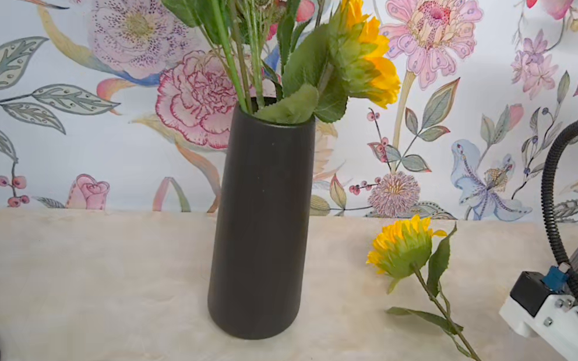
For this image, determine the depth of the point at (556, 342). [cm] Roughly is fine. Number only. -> 28
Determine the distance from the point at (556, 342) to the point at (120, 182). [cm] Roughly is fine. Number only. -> 54
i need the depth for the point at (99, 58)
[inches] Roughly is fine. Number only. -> 20
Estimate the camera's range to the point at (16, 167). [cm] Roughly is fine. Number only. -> 55
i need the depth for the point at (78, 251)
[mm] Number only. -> 486
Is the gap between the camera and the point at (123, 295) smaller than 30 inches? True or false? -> true
